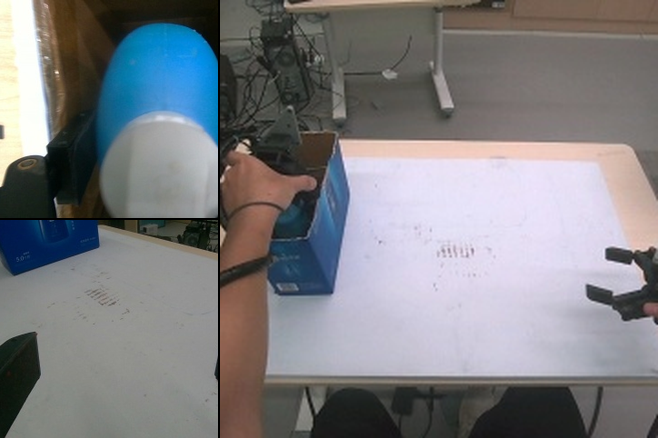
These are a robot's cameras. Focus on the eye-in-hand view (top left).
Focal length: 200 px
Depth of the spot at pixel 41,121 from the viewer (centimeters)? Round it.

Roughly 29 cm from the viewpoint.

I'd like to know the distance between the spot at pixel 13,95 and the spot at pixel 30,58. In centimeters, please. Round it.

Around 7 cm.

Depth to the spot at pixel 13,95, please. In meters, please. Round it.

0.30 m.

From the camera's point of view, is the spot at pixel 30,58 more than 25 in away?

nope

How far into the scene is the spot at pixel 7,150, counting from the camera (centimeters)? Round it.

Roughly 33 cm from the viewpoint.

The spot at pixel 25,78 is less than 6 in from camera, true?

nope

